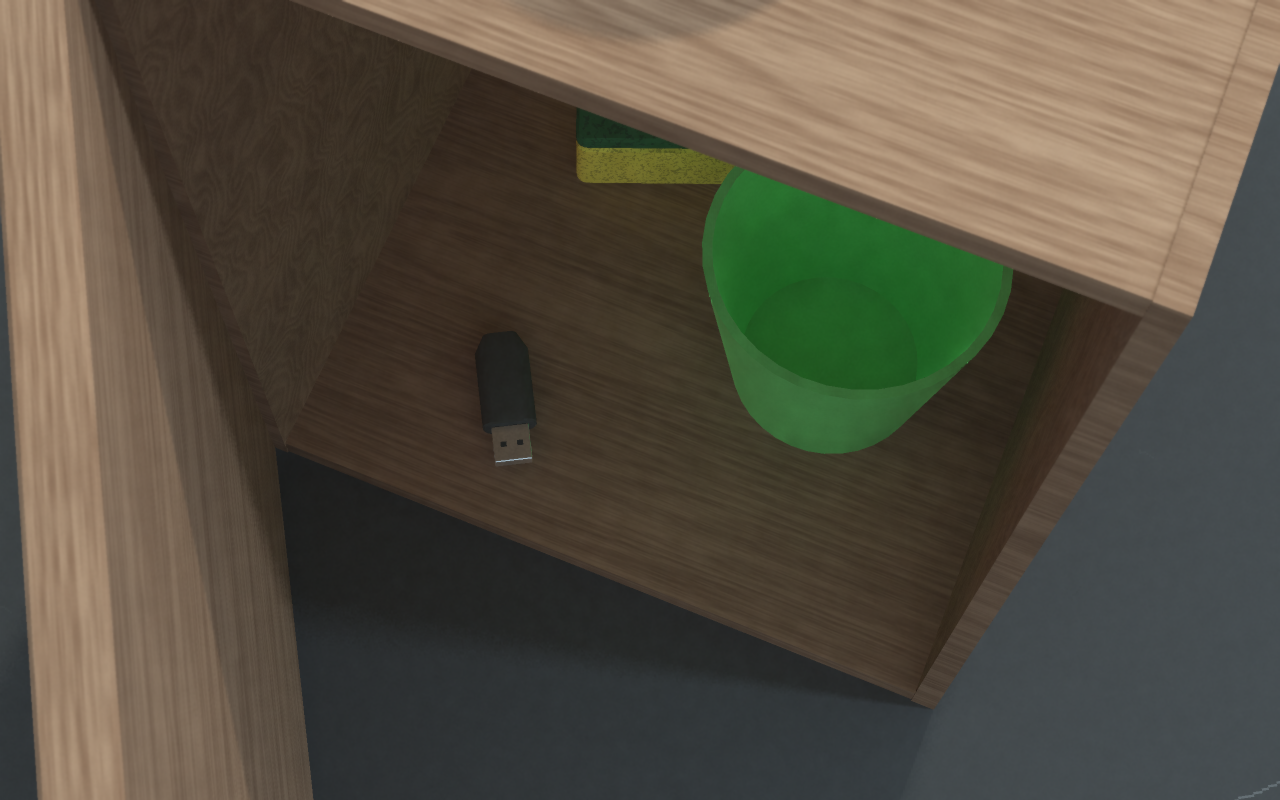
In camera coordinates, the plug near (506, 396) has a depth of 68.9 cm.
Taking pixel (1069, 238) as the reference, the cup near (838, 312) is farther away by 31.9 cm.
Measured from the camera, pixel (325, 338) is 69.2 cm away.
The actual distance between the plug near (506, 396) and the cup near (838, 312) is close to 11.3 cm.
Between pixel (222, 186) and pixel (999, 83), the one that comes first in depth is pixel (999, 83).
